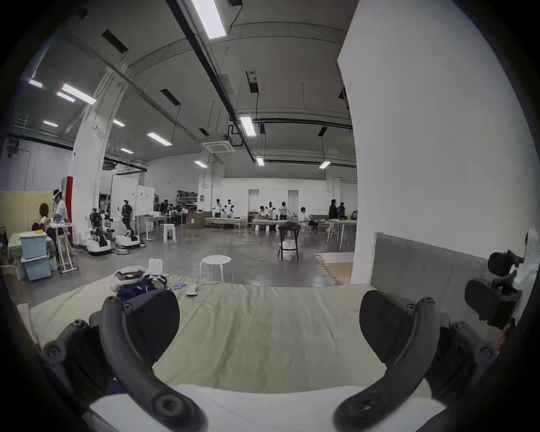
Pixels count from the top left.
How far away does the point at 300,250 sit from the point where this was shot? roughly 3983 mm
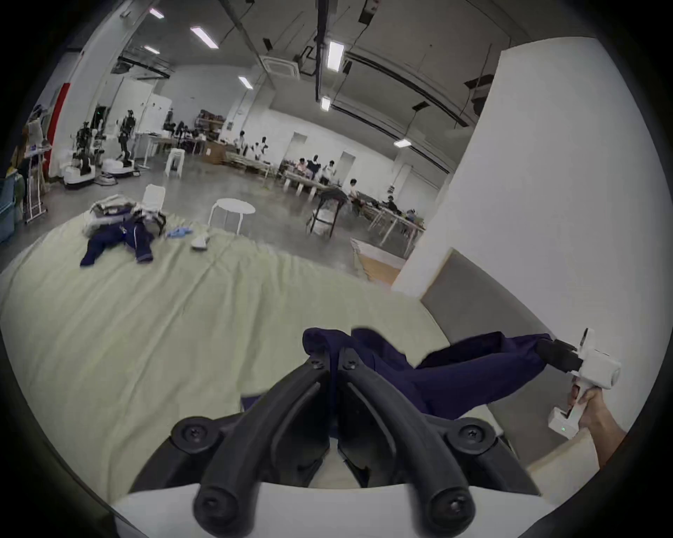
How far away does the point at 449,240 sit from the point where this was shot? roughly 1178 mm
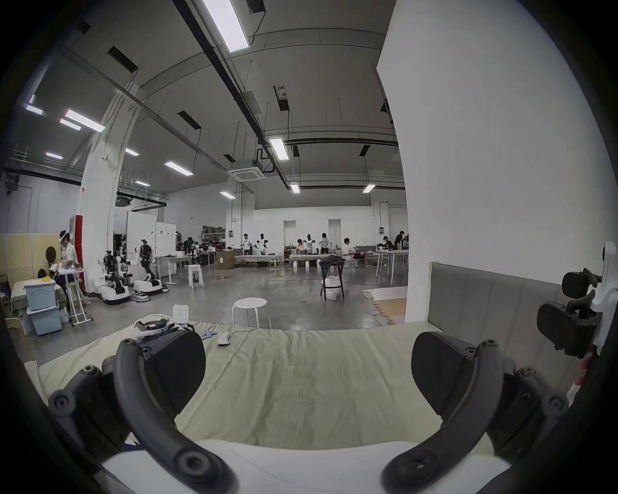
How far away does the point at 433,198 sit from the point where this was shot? roughly 1027 mm
